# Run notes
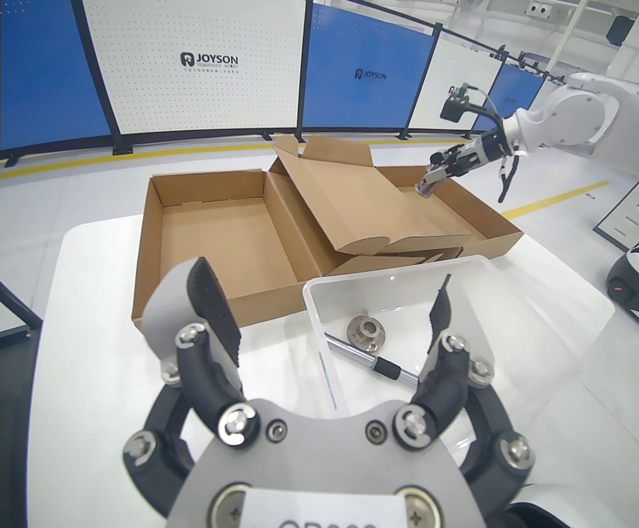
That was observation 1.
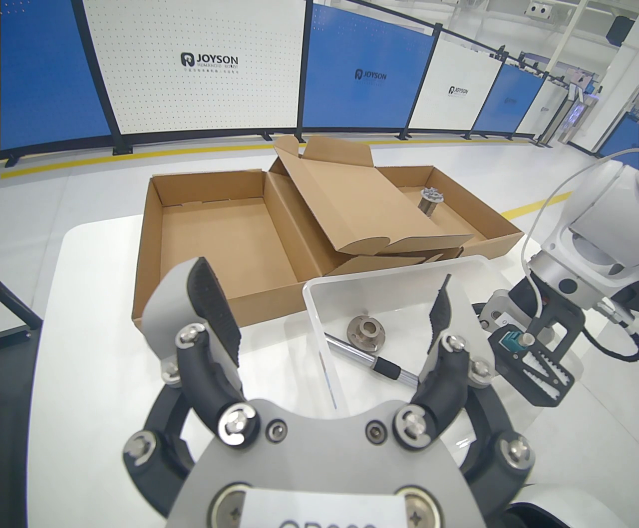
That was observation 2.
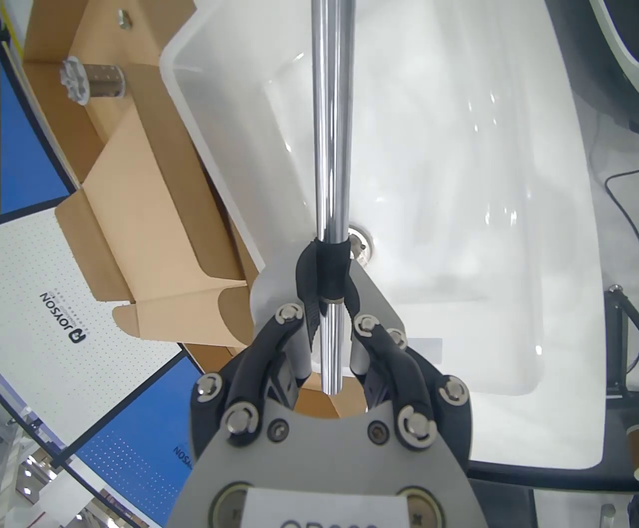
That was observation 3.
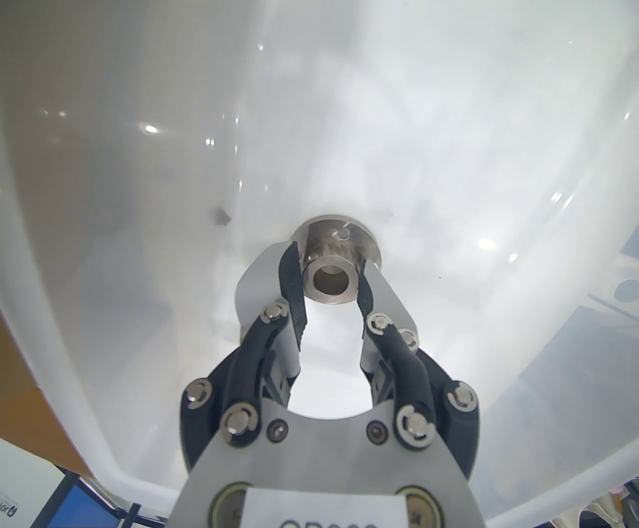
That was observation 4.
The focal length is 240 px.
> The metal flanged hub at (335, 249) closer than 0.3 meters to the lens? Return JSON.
{"estimate": true}
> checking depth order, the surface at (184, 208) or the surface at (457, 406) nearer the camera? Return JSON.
{"estimate": "surface at (457, 406)"}
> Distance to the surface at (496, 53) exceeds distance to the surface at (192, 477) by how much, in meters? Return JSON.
{"estimate_m": 0.042}
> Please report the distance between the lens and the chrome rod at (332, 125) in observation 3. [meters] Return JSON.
{"estimate_m": 0.098}
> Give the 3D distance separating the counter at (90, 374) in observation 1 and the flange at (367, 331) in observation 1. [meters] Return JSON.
{"estimate_m": 0.369}
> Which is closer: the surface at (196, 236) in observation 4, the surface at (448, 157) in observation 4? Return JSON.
{"estimate": "surface at (448, 157) in observation 4"}
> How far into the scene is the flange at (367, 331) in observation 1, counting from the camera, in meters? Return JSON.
{"estimate_m": 0.347}
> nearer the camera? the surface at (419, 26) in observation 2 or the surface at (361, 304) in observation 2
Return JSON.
{"estimate": "surface at (361, 304) in observation 2"}
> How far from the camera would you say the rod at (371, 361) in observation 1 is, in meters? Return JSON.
{"estimate_m": 0.324}
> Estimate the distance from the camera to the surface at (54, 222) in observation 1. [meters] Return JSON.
{"estimate_m": 1.223}
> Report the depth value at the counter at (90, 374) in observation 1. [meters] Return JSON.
{"estimate_m": 0.281}
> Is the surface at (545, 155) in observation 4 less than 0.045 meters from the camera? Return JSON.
{"estimate": false}
